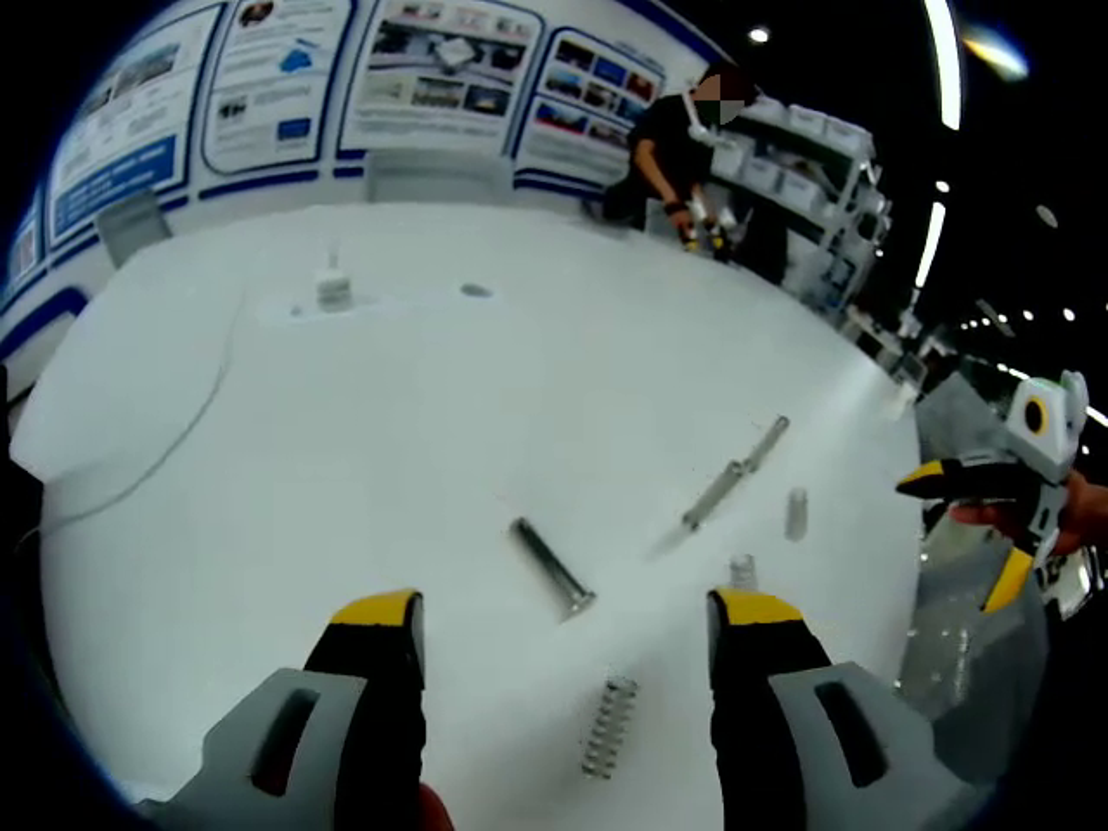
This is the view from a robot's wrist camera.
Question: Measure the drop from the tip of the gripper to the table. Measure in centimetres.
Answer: The drop is 6.2 centimeters.

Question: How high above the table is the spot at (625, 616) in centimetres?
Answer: Its height is 0.0 centimeters.

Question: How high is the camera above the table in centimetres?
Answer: The camera is at 17.7 centimeters.

